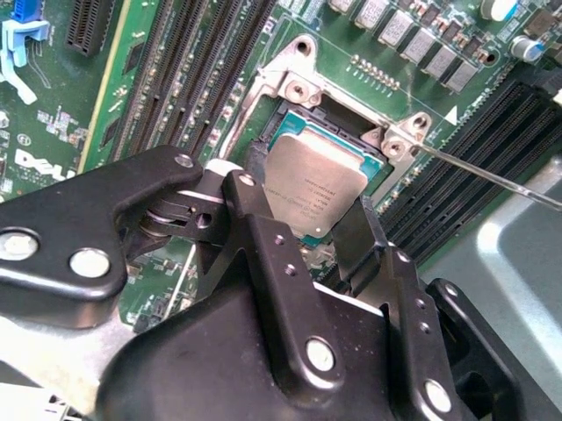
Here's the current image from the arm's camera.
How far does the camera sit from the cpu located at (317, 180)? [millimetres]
145mm.
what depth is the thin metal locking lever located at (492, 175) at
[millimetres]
107mm.
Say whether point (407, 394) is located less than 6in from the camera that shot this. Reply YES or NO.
YES.
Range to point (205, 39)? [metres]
0.12m.
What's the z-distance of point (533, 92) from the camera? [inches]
5in.
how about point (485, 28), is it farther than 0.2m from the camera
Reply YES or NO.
NO.
